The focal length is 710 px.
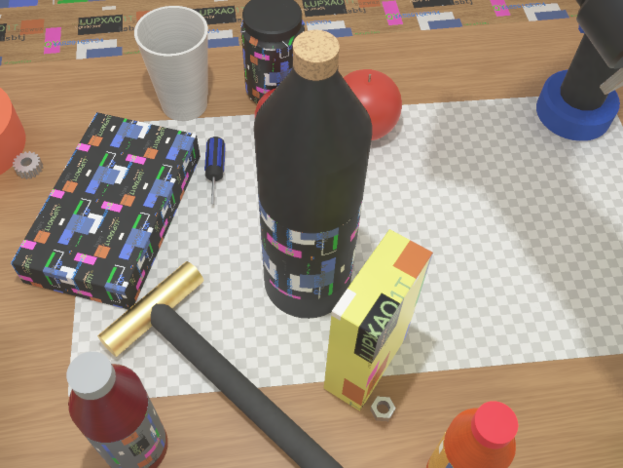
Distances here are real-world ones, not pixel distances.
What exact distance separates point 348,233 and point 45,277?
0.305m

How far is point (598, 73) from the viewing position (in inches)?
29.85

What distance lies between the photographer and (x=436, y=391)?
65.9 centimetres

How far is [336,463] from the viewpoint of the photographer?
599 mm

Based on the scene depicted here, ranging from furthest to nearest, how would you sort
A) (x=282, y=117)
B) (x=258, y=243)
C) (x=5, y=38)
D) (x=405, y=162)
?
(x=5, y=38) > (x=405, y=162) > (x=258, y=243) > (x=282, y=117)

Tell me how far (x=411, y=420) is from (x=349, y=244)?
17.4 centimetres

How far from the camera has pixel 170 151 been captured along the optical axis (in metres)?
0.752

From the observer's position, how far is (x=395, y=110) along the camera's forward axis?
0.775 meters

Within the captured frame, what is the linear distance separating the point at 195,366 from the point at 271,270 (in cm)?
11.2

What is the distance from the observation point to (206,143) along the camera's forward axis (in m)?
0.793

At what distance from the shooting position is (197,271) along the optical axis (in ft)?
2.274

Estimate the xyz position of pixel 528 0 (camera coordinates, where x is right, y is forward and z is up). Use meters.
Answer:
(0.624, 2.038, 0.672)

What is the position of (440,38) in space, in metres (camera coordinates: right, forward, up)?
(0.167, 0.916, 0.253)

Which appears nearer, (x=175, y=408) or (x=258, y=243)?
(x=175, y=408)

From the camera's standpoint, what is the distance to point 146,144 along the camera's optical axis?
75.7cm

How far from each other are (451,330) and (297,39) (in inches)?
13.86

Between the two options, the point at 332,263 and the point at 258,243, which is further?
the point at 258,243
